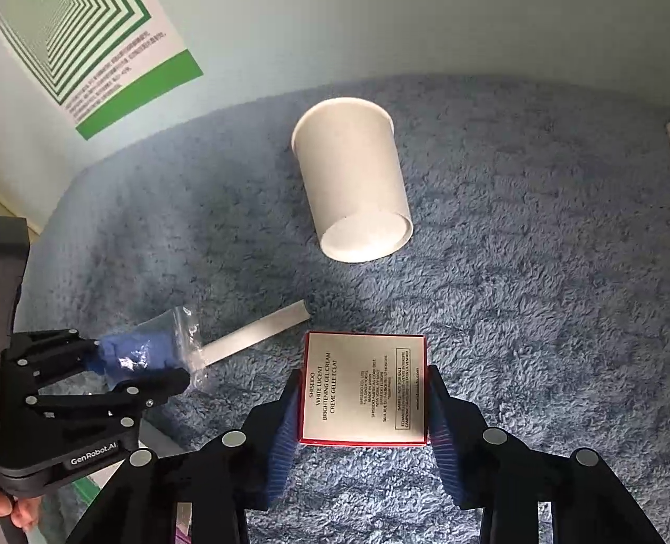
(1) What's the range from the camera to the spot at [559, 290]?
Solution: approx. 146 mm
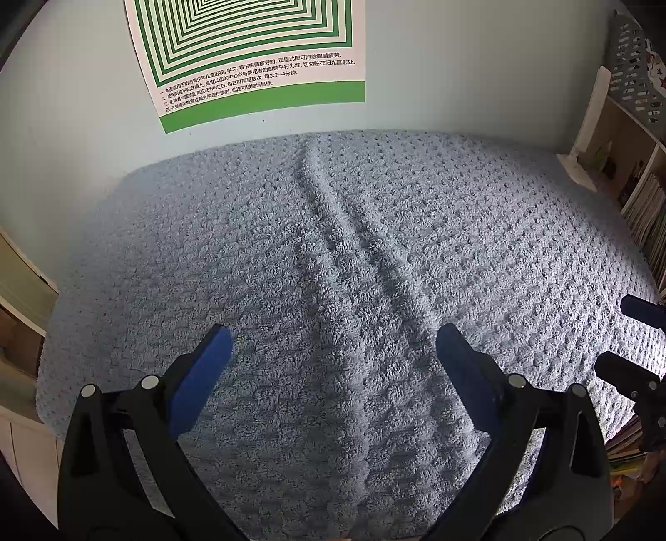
(2) What's the range from the camera to the spot at [128, 212]?
Solution: approx. 423 mm
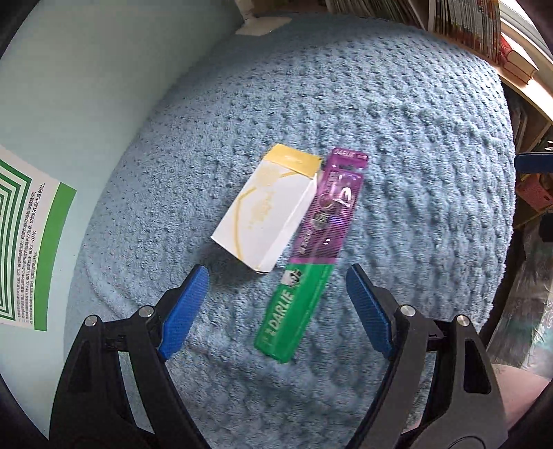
(3) What's the range from the camera to the spot at [220, 242]?
Solution: approx. 196 mm
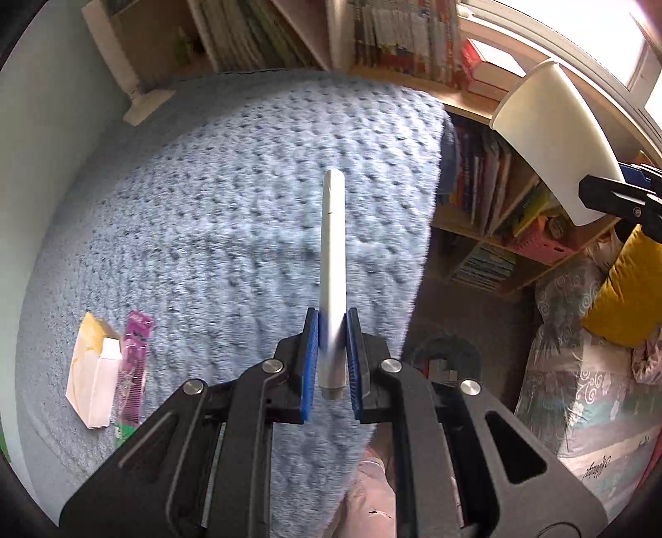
(4) What's the range from the camera to the spot at [476, 71]?
Solution: approx. 294 mm
